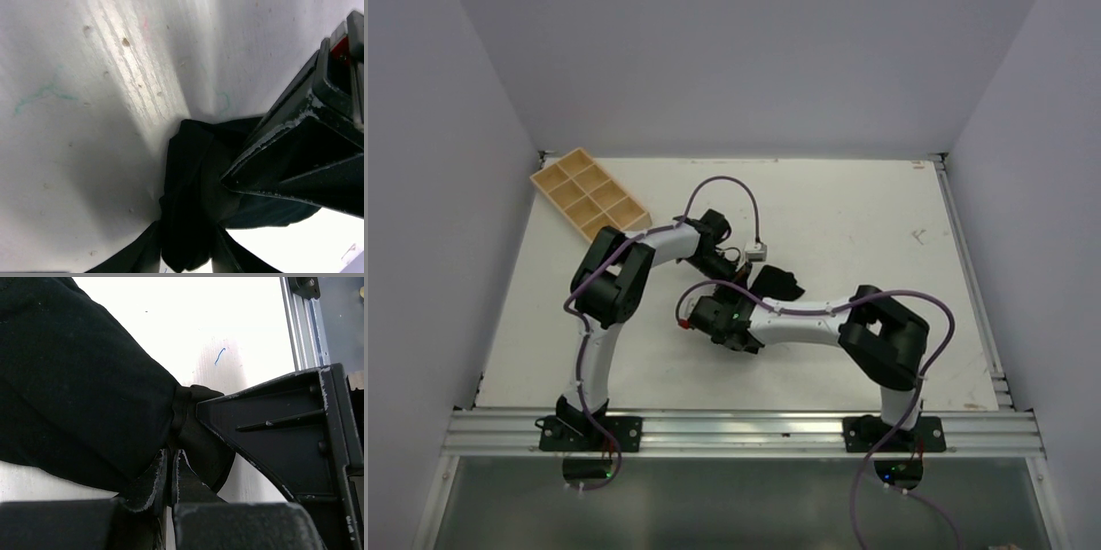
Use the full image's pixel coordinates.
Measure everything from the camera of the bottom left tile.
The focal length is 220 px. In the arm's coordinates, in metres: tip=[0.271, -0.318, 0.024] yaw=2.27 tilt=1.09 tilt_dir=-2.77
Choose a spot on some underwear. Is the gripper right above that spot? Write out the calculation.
Underwear: pixel (85, 379)
Going straight down, the gripper lands at: (170, 451)
Gap right in the image ≈ -0.057 m
Gap up in the image ≈ 0.041 m
Image right, in the arm's axes = (cos(yaw), sin(yaw)) = (cos(2.27), sin(2.27)) = (-0.644, 0.765)
Image up, in the arm's axes = (-sin(yaw), cos(yaw)) = (-0.765, -0.644)
Move = gap right * image right + gap up * image up = -0.057 * (-0.644, 0.765) + 0.041 * (-0.765, -0.644) = (0.005, -0.070) m
Goal = tip + move = (0.271, -0.318) + (0.005, -0.070) = (0.276, -0.388) m
Length of the move = sqrt(0.005^2 + (-0.070)^2) = 0.070 m
Lined up (within 0.02 m)? 0.070 >= 0.02, so no
